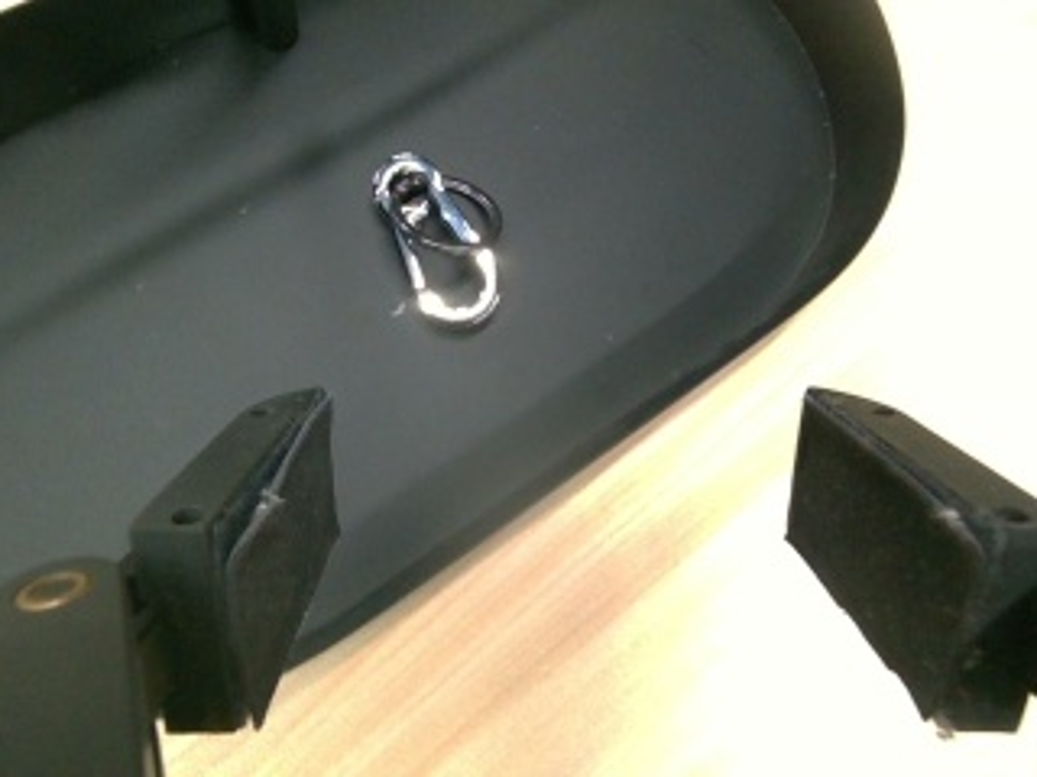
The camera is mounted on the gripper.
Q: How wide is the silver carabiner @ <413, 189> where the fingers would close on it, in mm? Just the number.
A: 29
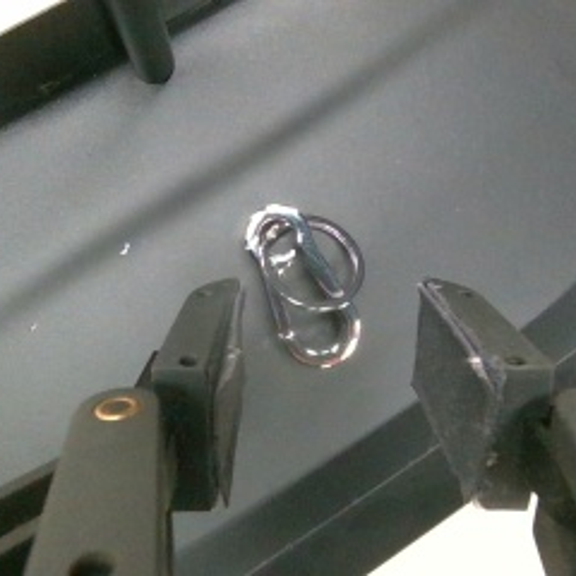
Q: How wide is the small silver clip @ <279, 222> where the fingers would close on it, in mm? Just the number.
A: 29
